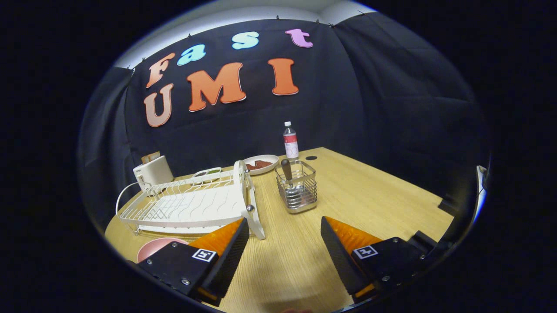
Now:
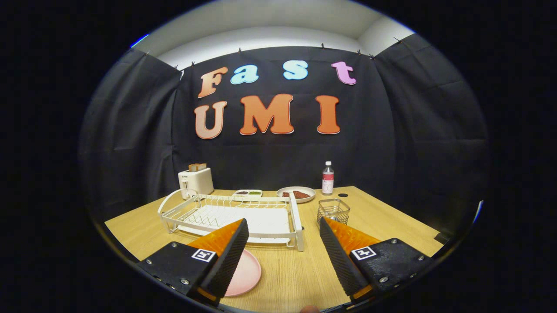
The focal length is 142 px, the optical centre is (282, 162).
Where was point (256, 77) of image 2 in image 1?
[203, 54]
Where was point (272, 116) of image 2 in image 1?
[221, 86]
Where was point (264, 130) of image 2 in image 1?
[214, 102]
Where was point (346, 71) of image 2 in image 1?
[301, 37]
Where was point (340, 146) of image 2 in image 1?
[300, 106]
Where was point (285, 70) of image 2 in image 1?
[234, 42]
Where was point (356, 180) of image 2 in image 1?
[325, 140]
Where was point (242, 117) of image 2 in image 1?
[189, 94]
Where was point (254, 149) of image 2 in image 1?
[207, 125]
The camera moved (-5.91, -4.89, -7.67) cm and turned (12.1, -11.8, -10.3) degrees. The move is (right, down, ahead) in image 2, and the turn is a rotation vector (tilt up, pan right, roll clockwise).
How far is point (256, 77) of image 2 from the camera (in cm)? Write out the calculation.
In image 1: (203, 54)
Lens distortion: too large to triangulate
Depth by eye ~ 82.1 cm
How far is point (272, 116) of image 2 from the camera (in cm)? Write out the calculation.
In image 1: (221, 86)
Lens distortion: too large to triangulate
Depth by eye ~ 84.7 cm
